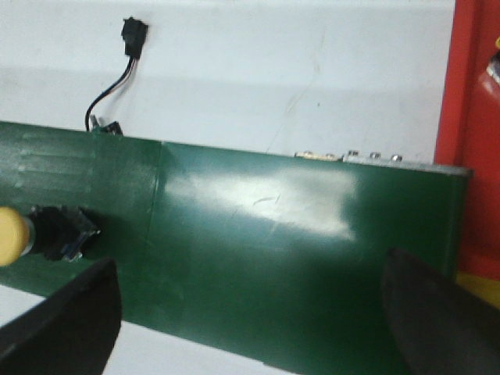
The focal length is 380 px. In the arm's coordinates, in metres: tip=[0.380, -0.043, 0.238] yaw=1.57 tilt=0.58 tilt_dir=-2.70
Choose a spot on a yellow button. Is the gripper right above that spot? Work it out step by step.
Yellow button: pixel (14, 230)
Spot straight below the gripper: (316, 258)
Error right in the image ≈ -0.189 m
Error up in the image ≈ 0.023 m
Image right, in the arm's axes = (cos(yaw), sin(yaw)) = (cos(1.57), sin(1.57)) = (0.001, 1.000)
Image up, in the arm's axes = (-sin(yaw), cos(yaw)) = (-1.000, 0.001)
Move = error right × image right + error up × image up = -0.189 × (0.001, 1.000) + 0.023 × (-1.000, 0.001) = (-0.023, -0.189) m
Target = tip + move = (0.380, -0.043) + (-0.023, -0.189) = (0.357, -0.232) m
Distance to move = √((-0.023)² + (-0.189)²) = 0.190 m
Lined up (within 0.02 m)? 0.190 ≥ 0.02, so no
